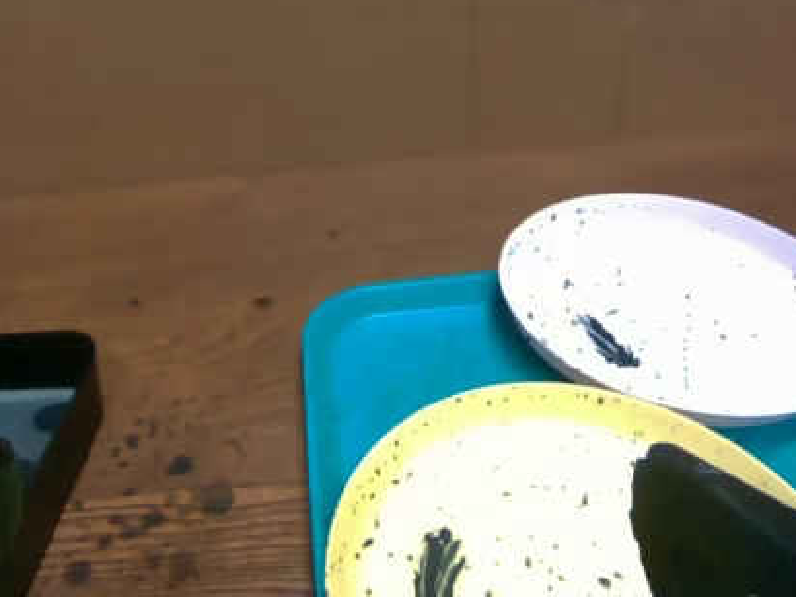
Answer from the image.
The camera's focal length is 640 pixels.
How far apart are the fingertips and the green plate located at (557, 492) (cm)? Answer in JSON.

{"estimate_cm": 21.7}

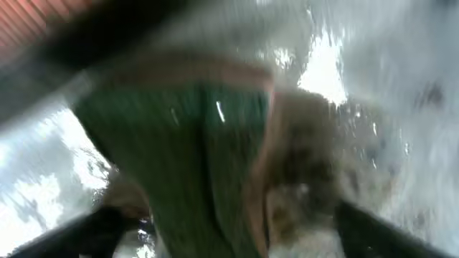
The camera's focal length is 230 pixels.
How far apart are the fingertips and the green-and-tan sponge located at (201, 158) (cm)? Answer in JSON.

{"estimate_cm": 2.8}

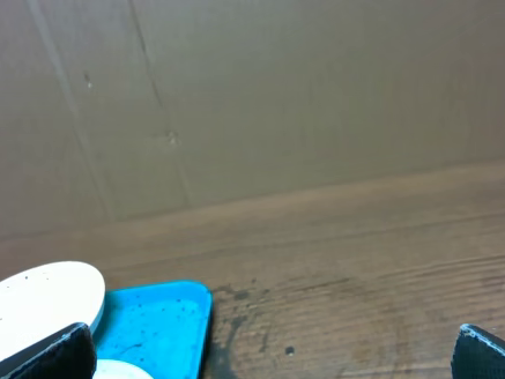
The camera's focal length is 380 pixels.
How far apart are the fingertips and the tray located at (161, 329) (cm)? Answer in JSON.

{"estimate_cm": 31.4}

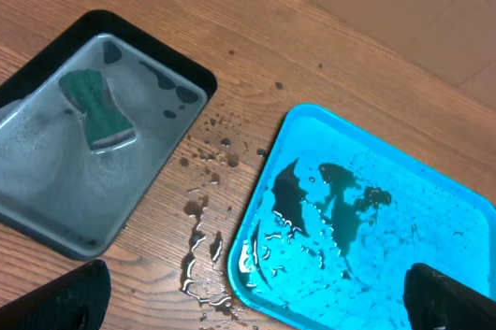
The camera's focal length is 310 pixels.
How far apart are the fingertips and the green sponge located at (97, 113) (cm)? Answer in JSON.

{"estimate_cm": 31.8}

